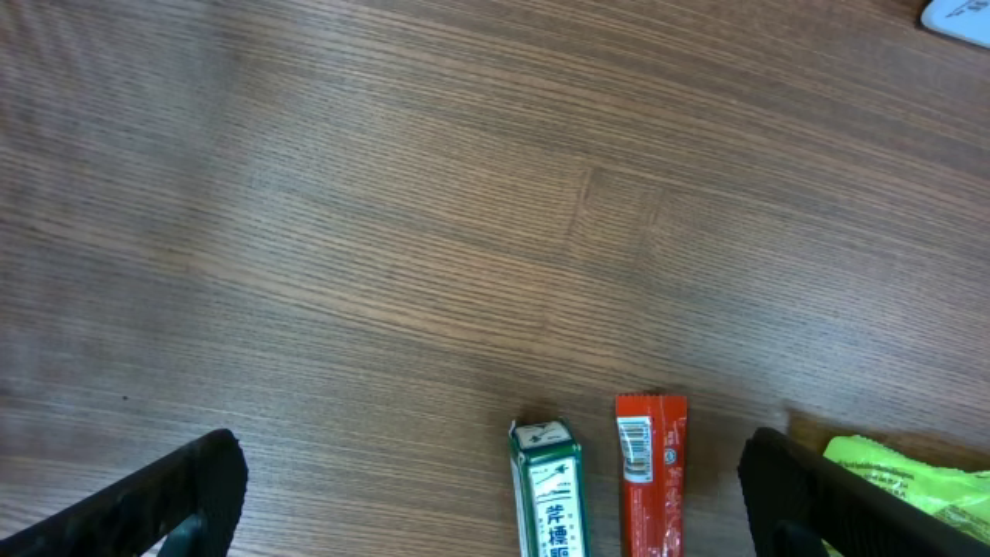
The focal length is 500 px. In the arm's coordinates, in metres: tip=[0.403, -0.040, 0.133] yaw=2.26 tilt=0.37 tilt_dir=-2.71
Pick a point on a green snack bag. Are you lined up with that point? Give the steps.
Green snack bag: at (947, 492)
Where the gripper would land: (463, 321)
Offset right in the picture ≈ 0.252 m
Offset up in the picture ≈ -0.091 m
Picture right, in the arm's axes = (cos(yaw), sin(yaw)) = (cos(2.26), sin(2.26)) = (-0.636, 0.772)
Picture up, in the arm's axes = (-sin(yaw), cos(yaw)) = (-0.772, -0.636)
Move = offset right · picture right + offset up · picture up = 0.252 · (-0.636, 0.772) + (-0.091) · (-0.772, -0.636) = (-0.090, 0.252) m
Target = tip + move = (0.403, -0.040) + (-0.090, 0.252) = (0.313, 0.212) m
Distance to move = √((-0.090)² + 0.252²) = 0.268 m
Lined up (within 0.02 m)? 0.268 ≥ 0.02, so no
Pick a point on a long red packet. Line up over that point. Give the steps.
Long red packet: at (652, 415)
Where the gripper would land: (463, 321)
Offset right in the picture ≈ 0.093 m
Offset up in the picture ≈ -0.046 m
Picture right, in the arm's axes = (cos(yaw), sin(yaw)) = (cos(2.26), sin(2.26)) = (-0.636, 0.772)
Picture up, in the arm's axes = (-sin(yaw), cos(yaw)) = (-0.772, -0.636)
Move = offset right · picture right + offset up · picture up = 0.093 · (-0.636, 0.772) + (-0.046) · (-0.772, -0.636) = (-0.024, 0.101) m
Target = tip + move = (0.403, -0.040) + (-0.024, 0.101) = (0.379, 0.061) m
Distance to move = √((-0.024)² + 0.101²) = 0.104 m
Lined up to begin with (within 0.02 m)? 0.104 ≥ 0.02, so no
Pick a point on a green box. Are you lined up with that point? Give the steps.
Green box: at (548, 471)
Where the gripper would land: (463, 321)
Offset right in the picture ≈ 0.037 m
Offset up in the picture ≈ -0.064 m
Picture right, in the arm's axes = (cos(yaw), sin(yaw)) = (cos(2.26), sin(2.26)) = (-0.636, 0.772)
Picture up, in the arm's axes = (-sin(yaw), cos(yaw)) = (-0.772, -0.636)
Move = offset right · picture right + offset up · picture up = 0.037 · (-0.636, 0.772) + (-0.064) · (-0.772, -0.636) = (0.026, 0.069) m
Target = tip + move = (0.403, -0.040) + (0.026, 0.069) = (0.429, 0.029) m
Distance to move = √(0.026² + 0.069²) = 0.074 m
Lined up (within 0.02 m)? 0.074 ≥ 0.02, so no
